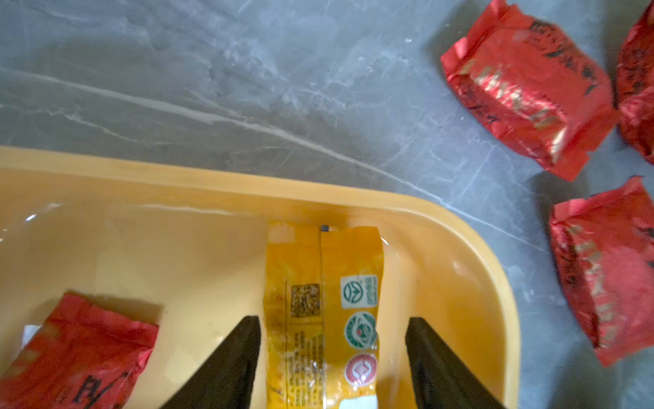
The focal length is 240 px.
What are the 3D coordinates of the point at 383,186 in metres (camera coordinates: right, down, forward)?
(0.035, -0.010, 0.145)

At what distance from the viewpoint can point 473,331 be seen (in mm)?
95

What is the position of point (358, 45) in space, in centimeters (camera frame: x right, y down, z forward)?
(2.0, -9.2, 14.3)

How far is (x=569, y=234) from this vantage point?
139mm

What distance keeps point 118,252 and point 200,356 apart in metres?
0.069

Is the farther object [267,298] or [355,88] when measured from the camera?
[355,88]

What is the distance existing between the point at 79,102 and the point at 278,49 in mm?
113

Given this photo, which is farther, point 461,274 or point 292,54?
point 292,54

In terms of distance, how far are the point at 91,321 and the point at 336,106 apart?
16.9 centimetres

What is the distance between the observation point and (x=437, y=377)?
6.6cm

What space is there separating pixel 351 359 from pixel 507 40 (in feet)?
0.567

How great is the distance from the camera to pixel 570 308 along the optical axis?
6.37 inches

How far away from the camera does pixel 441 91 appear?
14.9 centimetres

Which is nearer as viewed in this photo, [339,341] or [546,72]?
[339,341]

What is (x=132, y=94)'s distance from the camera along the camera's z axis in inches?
5.15

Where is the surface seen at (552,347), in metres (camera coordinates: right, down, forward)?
(0.153, 0.091, 0.161)

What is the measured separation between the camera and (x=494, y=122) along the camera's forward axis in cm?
14.2

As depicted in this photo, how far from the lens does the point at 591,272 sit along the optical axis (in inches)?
5.30

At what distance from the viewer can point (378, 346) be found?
0.340 feet

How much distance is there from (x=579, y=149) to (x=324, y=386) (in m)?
0.176

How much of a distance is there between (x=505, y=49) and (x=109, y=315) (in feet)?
0.812
